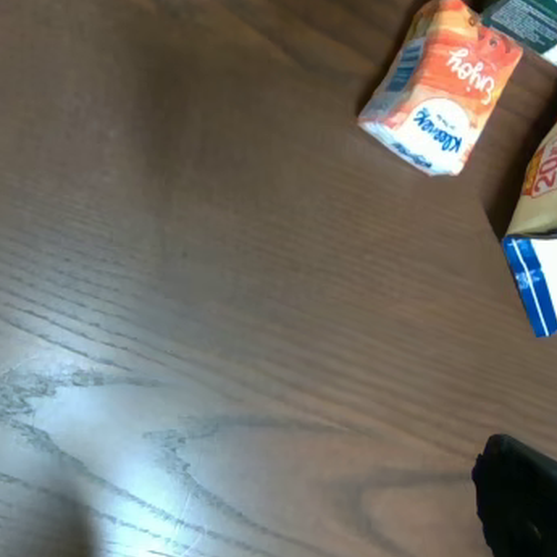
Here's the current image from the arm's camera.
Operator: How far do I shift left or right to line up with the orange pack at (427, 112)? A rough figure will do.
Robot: 10 cm to the right.
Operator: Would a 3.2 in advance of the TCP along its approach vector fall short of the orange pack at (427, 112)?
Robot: Yes.
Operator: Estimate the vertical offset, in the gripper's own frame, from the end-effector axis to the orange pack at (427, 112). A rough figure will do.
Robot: 4 cm up.
